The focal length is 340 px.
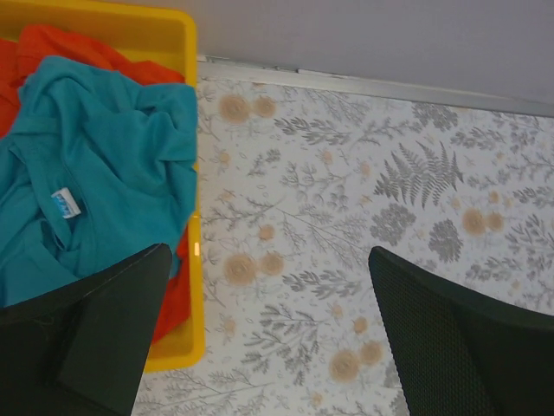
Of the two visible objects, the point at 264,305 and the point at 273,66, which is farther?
the point at 273,66

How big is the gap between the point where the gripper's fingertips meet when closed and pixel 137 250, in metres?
0.204

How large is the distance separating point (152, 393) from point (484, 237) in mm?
498

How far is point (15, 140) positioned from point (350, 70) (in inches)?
16.32

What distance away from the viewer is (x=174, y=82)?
337 millimetres

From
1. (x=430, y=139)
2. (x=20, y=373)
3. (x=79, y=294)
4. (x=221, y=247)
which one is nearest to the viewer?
(x=20, y=373)

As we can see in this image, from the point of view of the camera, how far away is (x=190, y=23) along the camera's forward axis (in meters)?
0.367

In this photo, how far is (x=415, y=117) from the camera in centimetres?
50.2

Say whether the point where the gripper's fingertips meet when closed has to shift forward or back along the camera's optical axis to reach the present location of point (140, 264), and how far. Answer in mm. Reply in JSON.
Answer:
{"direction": "back", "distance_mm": 31}

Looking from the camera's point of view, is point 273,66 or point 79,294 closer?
point 79,294

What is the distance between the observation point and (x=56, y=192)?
29.9 cm

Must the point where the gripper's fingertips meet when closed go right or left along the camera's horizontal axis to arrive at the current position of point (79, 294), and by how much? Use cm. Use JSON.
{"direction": "left", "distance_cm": 4.9}

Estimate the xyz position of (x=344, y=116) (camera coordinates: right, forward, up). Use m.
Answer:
(0.103, 0.472, 0.132)

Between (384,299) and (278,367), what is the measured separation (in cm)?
32.1

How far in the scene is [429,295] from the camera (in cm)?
9.2

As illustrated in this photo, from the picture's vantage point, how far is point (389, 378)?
0.441 metres

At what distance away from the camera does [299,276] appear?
42.8cm

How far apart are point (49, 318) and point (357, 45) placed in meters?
0.455

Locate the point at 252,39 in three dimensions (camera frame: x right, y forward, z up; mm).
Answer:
(-22, 417, 212)

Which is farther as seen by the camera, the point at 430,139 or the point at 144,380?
the point at 430,139

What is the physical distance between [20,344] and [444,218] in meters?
0.526

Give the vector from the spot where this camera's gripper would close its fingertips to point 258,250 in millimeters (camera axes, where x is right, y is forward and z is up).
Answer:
(-13, 270, -31)

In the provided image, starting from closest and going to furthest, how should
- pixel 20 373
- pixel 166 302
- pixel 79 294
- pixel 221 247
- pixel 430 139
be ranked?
pixel 20 373 < pixel 79 294 < pixel 166 302 < pixel 221 247 < pixel 430 139

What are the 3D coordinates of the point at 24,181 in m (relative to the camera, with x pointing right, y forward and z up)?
(-0.224, 0.306, 0.027)

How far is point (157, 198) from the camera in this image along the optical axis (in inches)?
12.87

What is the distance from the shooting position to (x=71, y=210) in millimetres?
300

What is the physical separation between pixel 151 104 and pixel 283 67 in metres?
0.224
